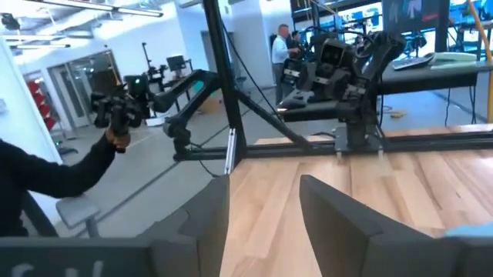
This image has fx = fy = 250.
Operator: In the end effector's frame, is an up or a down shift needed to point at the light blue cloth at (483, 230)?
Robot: down
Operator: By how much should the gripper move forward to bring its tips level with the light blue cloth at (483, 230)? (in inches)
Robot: 7.8 inches
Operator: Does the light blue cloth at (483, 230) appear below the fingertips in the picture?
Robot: yes
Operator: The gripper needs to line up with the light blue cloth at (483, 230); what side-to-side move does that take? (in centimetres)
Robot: 34.0 centimetres to the right
